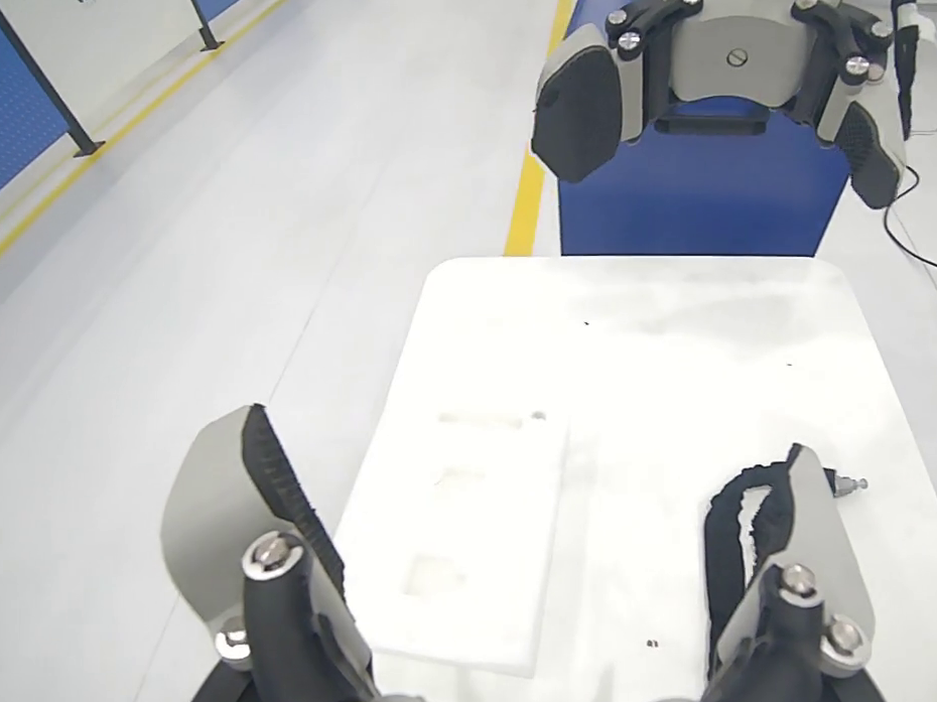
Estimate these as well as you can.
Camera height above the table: 45.6 centimeters
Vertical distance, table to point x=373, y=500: 3.7 centimeters
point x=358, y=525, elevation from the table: 3.8 centimeters
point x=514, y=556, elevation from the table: 3.5 centimeters
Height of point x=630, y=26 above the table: 39.1 centimeters
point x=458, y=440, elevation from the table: 2.9 centimeters
